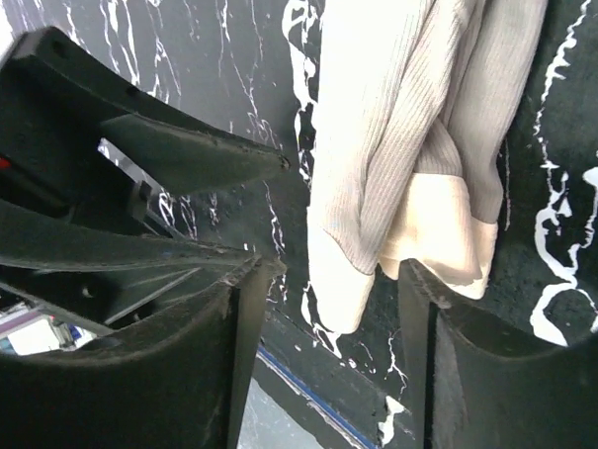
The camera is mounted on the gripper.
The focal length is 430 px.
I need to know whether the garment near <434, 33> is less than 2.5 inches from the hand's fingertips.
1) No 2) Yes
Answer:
1
